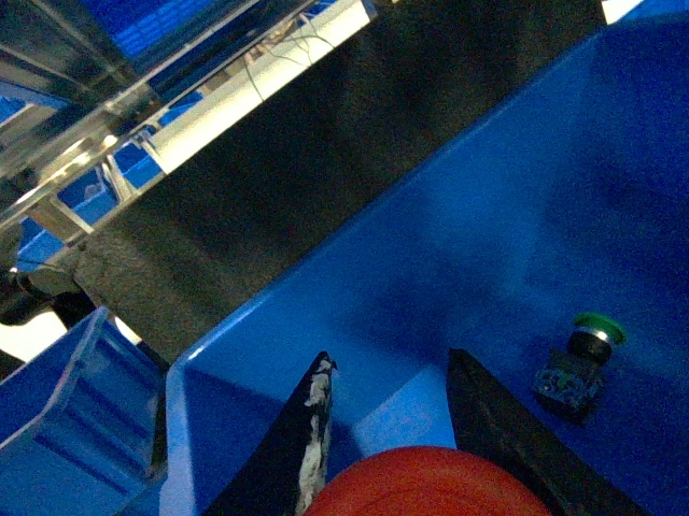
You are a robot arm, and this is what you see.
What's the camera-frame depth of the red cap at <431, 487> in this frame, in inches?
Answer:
2.5 in
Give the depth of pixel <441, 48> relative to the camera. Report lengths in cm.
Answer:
34.7 cm
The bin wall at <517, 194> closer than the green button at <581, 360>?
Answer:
no
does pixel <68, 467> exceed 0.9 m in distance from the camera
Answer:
no
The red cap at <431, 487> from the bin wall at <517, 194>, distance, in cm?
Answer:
37.0 cm
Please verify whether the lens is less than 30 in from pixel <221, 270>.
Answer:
yes
